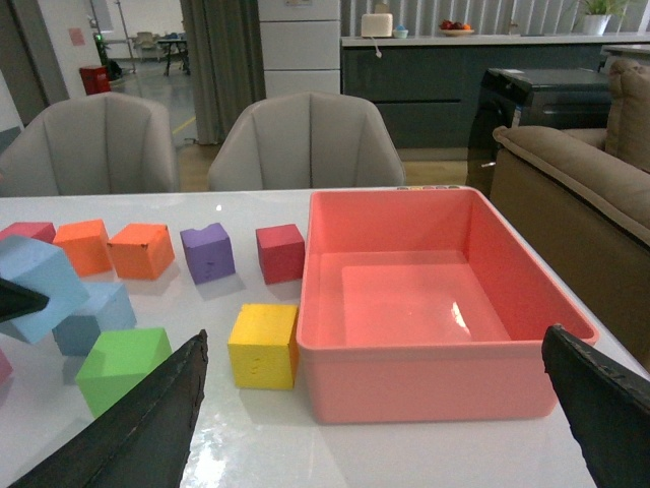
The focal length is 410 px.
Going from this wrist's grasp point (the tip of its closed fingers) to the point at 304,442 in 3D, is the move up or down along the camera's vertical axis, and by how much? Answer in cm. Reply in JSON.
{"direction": "down", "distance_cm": 15.2}

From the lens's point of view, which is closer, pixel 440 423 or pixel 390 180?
pixel 440 423

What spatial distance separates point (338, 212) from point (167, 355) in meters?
0.315

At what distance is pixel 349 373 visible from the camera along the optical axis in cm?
33.1

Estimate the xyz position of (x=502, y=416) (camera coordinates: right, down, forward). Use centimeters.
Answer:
(16.3, 15.4, 37.0)

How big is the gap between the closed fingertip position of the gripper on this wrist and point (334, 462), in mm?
295

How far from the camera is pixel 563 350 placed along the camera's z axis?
9.1 centimetres

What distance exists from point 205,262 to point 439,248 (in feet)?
1.166

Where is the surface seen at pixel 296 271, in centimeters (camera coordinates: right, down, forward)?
(-4.2, 3.3, 57.7)

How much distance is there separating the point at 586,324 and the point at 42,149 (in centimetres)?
119.3

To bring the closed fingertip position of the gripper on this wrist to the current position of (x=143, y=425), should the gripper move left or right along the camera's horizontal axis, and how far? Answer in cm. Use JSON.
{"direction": "left", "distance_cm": 4.0}

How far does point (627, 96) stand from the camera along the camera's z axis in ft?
4.647

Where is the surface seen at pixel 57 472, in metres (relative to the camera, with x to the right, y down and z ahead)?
(-0.041, 0.034, 0.061)

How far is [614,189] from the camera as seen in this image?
1.070 metres

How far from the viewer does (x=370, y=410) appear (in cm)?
36.0

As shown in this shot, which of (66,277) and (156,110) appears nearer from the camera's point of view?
(66,277)

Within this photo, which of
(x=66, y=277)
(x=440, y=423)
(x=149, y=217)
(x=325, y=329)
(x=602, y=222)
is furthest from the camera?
(x=602, y=222)

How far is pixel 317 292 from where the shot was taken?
20.74 inches

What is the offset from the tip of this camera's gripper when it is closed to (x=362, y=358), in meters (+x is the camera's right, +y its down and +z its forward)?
(0.021, 0.064, 0.220)

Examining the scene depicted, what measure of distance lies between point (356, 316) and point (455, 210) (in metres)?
0.231

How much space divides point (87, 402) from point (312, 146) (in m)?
0.848

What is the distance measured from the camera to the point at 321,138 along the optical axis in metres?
1.070

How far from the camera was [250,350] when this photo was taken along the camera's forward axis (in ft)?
1.266

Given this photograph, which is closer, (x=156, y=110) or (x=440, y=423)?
(x=440, y=423)

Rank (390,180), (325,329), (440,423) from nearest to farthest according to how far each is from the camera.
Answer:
(440,423)
(325,329)
(390,180)

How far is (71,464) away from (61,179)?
1199 millimetres

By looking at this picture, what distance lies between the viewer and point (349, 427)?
0.375m
